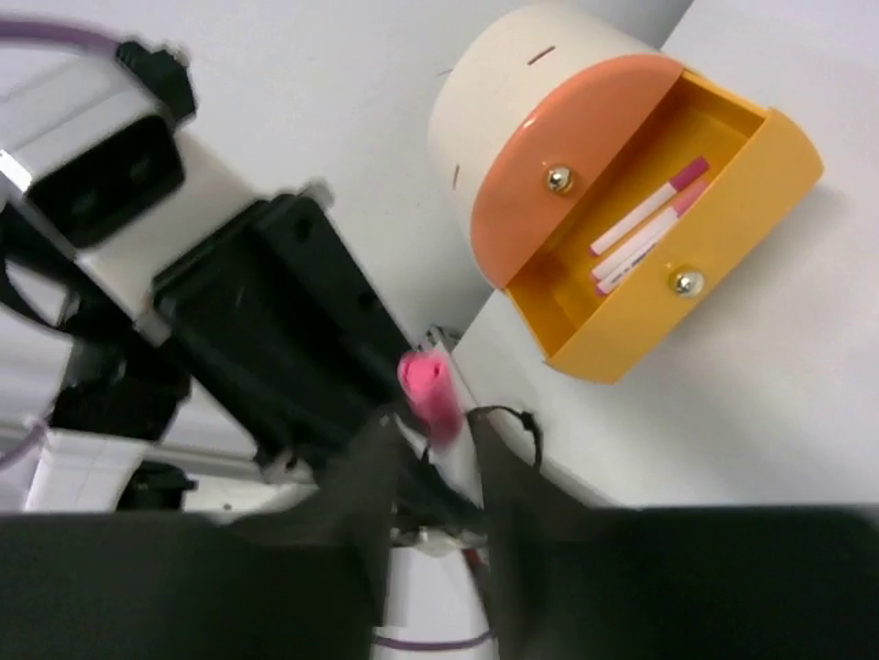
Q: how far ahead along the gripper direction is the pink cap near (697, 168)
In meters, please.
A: About 0.30 meters along the axis.
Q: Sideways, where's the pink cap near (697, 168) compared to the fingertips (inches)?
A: Looks like 8 inches to the right.
